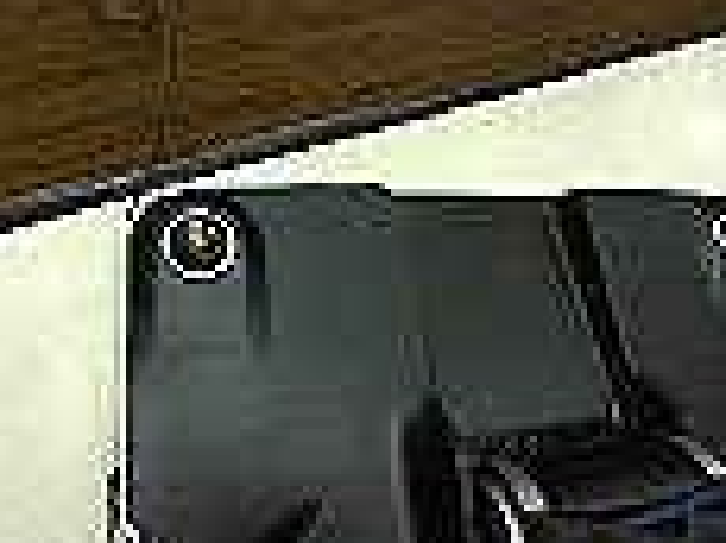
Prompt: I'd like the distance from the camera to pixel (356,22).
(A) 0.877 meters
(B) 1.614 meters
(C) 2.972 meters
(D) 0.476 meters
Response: (A) 0.877 meters

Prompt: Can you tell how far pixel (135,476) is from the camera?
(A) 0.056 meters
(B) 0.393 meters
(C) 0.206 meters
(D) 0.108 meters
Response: (B) 0.393 meters

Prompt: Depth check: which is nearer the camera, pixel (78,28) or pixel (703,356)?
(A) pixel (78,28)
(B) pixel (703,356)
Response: (B) pixel (703,356)

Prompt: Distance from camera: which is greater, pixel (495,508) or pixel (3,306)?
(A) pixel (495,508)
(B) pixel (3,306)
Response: (B) pixel (3,306)

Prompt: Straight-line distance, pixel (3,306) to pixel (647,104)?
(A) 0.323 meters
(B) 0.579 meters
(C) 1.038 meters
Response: (C) 1.038 meters

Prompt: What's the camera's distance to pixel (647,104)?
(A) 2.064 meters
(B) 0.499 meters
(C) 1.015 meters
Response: (C) 1.015 meters

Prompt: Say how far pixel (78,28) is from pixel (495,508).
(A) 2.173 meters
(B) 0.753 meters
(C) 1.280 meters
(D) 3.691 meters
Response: (B) 0.753 meters

